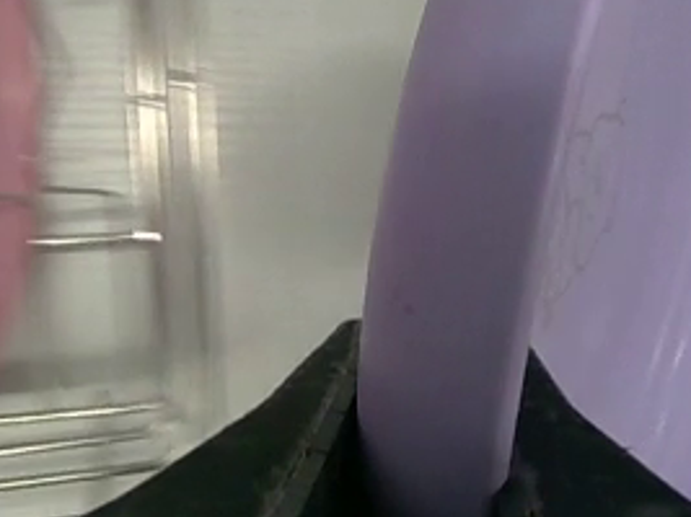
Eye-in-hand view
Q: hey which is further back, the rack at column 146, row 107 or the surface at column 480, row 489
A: Farther: the rack at column 146, row 107
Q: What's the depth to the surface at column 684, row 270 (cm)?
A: Maybe 22.5 cm.
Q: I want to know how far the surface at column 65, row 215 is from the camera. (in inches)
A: Close to 16.0 in.
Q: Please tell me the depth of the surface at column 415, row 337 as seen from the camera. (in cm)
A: The surface at column 415, row 337 sits about 9.5 cm away.
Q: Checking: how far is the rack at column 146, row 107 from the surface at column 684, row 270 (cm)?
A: Approximately 25.0 cm.
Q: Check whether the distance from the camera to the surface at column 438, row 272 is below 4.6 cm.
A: no
